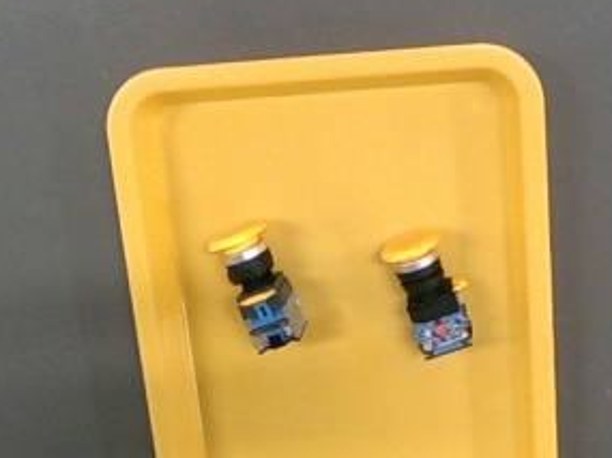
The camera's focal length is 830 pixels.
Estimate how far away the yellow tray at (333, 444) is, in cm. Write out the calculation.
True size ≈ 26.6 cm
Edges: (137, 321), (550, 291)
Size in the image = √((550 - 137)² + (321 - 291)²) = 414 px
Distance = focal length · true size / size in the image = 830 · 26.6 / 414 = 53.3 cm
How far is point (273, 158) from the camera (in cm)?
53.7
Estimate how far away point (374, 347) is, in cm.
56.2
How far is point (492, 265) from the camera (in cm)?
54.4
